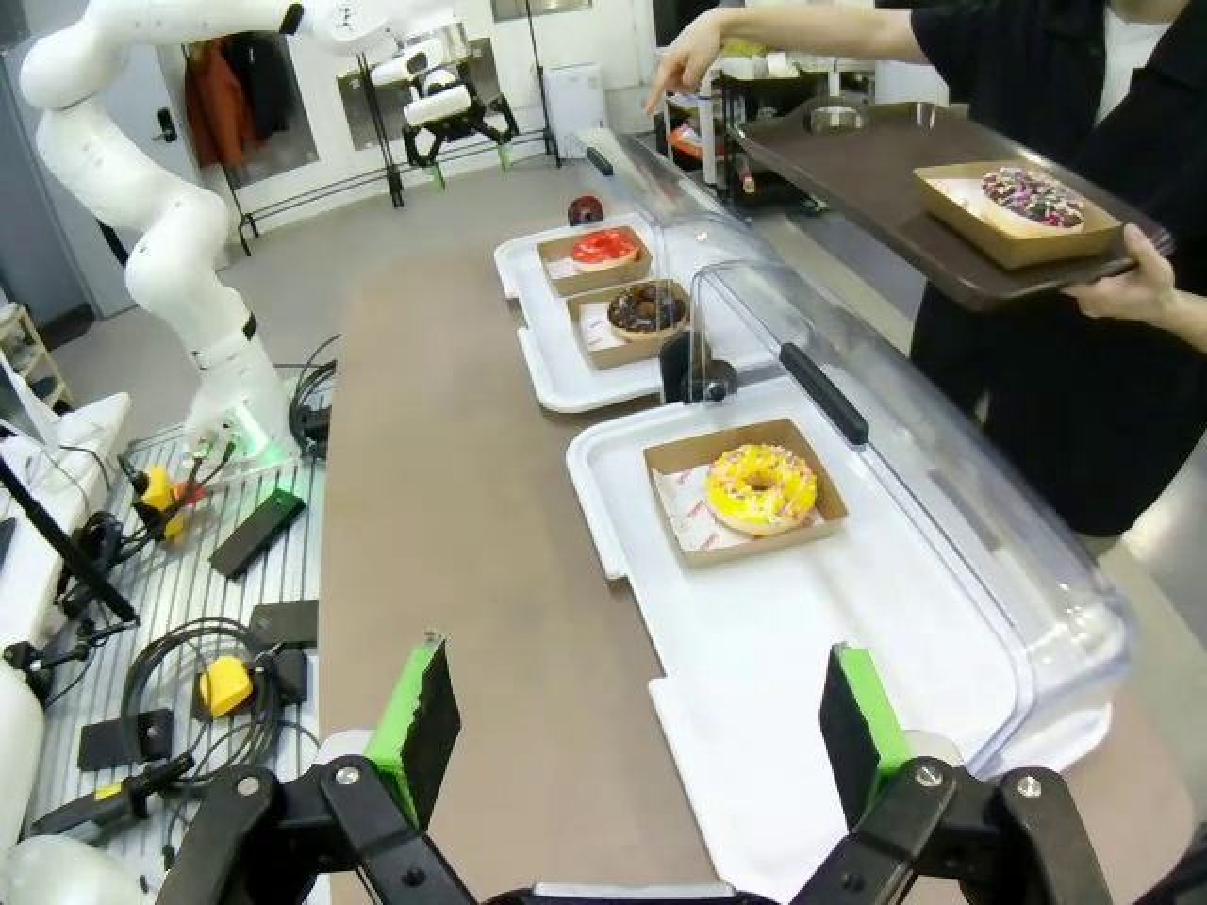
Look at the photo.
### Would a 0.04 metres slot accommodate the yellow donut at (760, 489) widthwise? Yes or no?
no

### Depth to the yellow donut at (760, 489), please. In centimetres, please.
56.9 centimetres

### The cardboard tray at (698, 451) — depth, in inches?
24.4 inches

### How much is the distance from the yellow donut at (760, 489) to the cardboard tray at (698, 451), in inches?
3.0 inches

